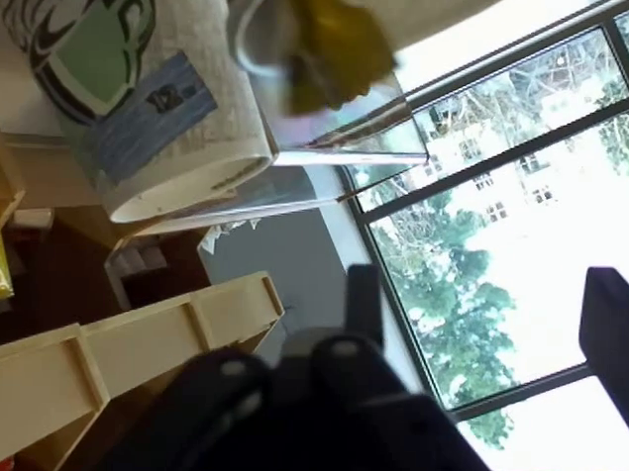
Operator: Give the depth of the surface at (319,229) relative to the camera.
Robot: 2.88 meters
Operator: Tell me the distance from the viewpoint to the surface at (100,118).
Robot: 0.22 meters
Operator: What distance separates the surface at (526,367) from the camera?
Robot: 2.96 meters
